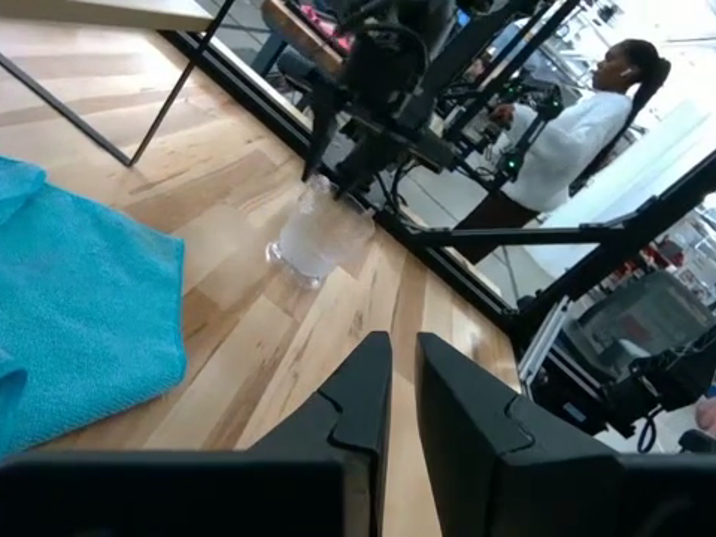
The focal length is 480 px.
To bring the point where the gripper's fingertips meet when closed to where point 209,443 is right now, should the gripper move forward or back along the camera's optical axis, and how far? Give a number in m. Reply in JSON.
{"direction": "forward", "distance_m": 0.168}

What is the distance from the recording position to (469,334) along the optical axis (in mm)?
673

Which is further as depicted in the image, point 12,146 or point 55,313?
point 12,146

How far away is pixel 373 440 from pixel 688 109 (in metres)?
4.731

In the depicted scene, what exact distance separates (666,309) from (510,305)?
9.099ft

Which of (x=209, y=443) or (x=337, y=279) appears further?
(x=337, y=279)

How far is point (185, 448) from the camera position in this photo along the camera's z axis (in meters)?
0.266

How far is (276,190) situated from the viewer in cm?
59.3

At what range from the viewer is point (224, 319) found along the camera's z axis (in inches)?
14.28

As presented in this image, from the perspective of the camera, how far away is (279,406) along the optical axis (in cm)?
33.6

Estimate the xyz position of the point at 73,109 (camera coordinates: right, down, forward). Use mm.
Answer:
(-252, -141, 429)

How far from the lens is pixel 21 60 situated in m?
0.431

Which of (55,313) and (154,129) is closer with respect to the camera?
(55,313)

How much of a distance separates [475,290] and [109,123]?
549mm

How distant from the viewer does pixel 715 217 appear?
157.59 inches

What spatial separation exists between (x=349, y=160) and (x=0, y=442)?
1.192ft

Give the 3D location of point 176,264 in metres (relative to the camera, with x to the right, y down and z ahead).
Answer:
(-0.136, -0.003, 0.364)

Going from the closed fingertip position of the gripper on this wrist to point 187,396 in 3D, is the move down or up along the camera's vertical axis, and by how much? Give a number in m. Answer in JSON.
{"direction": "down", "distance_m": 0.057}

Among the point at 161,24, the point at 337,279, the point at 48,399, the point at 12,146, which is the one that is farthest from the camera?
the point at 337,279

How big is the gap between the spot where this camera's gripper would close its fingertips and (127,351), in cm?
22.5

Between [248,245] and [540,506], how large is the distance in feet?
1.419

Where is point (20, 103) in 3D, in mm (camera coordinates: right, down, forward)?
(-271, -132, 389)

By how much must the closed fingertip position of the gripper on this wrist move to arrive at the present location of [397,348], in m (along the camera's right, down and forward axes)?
(0.030, 0.064, 0.400)

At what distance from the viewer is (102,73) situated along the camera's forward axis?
1.674 feet

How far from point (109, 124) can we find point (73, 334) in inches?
10.49

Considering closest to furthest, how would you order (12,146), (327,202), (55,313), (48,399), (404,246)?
1. (48,399)
2. (55,313)
3. (12,146)
4. (327,202)
5. (404,246)

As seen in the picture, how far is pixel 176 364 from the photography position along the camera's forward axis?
289 millimetres
